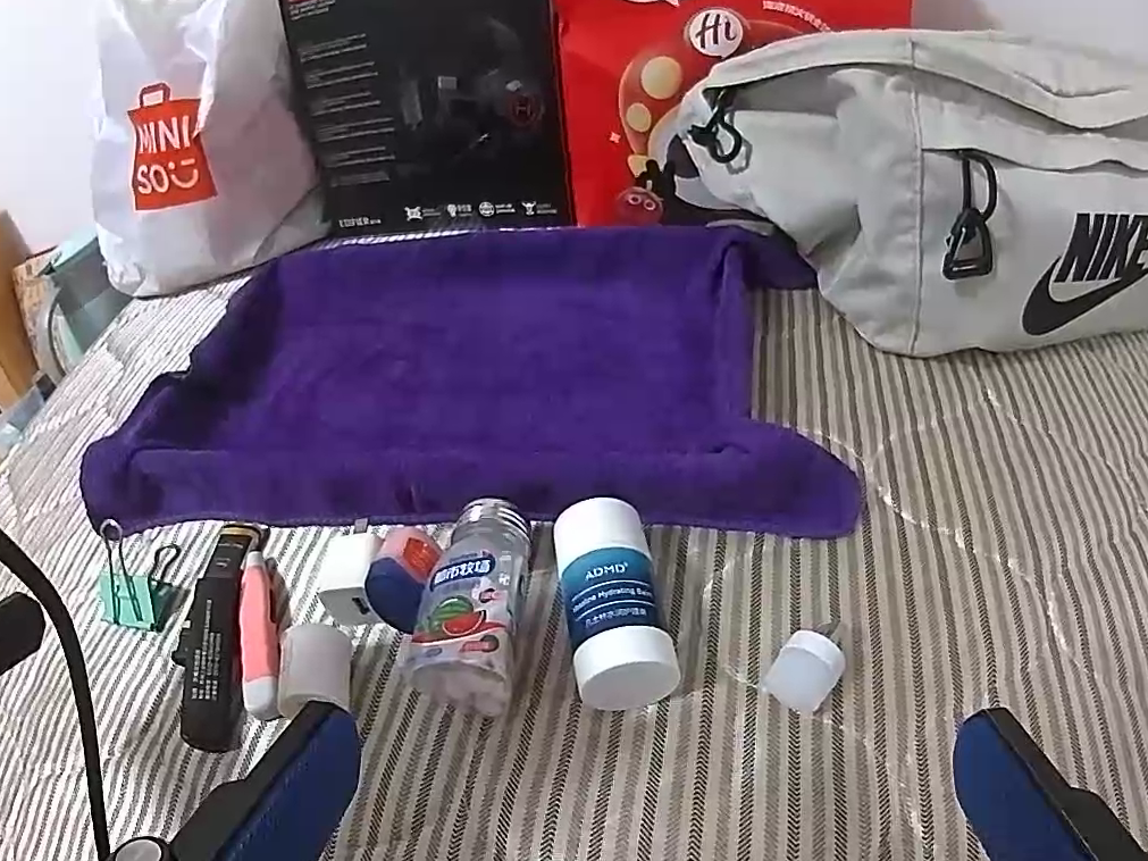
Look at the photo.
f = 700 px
(1) To slide the small white bottle at 628,666 horizontally in the image until it touches the pink pen at 256,578, which way does the small white bottle at 628,666 move, right or left?
Solution: left
(2) From the camera's view, the space between the small white bottle at 628,666 and the pink pen at 256,578 lies on which side of the pink pen at 256,578, right or left?
Solution: right
